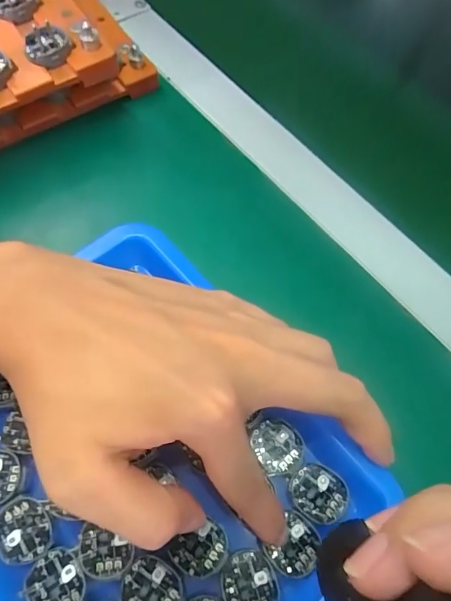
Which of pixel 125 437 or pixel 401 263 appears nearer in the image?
pixel 125 437

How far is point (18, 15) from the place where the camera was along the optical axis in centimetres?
27.9

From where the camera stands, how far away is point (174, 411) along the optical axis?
0.147m

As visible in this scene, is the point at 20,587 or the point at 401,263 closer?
the point at 20,587

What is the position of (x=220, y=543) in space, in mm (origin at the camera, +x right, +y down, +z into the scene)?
(-2, 112, 204)

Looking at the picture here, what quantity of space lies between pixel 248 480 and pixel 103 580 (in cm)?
8.9

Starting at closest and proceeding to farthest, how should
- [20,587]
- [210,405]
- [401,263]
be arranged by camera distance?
[210,405]
[20,587]
[401,263]

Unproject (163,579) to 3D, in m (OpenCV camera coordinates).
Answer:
(-0.028, 0.125, 0.197)

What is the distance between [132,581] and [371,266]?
23.2 centimetres

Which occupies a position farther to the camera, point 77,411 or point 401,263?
point 401,263

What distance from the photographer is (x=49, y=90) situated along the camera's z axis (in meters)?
0.267

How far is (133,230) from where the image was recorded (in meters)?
0.253

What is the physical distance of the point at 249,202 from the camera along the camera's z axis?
30.2 cm

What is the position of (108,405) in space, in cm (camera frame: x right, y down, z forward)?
(-4.0, 3.6, 15.0)

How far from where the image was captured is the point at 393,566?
107mm

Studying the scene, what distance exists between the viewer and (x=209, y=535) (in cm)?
20.5

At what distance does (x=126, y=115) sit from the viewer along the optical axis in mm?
324

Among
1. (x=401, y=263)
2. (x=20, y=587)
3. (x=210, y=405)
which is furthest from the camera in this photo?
(x=401, y=263)

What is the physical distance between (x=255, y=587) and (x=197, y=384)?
113mm

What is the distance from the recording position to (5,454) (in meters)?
0.214

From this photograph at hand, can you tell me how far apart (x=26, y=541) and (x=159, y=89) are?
0.994ft

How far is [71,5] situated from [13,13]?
0.122 feet
